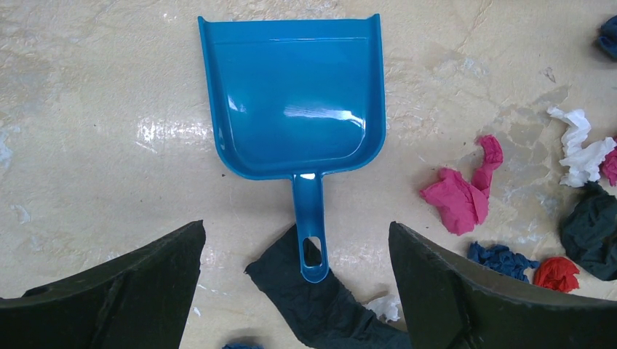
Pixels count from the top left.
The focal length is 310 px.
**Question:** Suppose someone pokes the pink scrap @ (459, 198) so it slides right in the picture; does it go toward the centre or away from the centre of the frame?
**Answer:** away from the centre

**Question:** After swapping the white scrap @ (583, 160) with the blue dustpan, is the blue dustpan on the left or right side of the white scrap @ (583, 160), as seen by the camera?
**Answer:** right

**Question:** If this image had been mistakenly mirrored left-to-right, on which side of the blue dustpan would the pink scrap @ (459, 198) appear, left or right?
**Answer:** left

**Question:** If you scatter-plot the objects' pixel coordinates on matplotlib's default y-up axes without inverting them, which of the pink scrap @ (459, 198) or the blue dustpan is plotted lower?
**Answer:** the blue dustpan

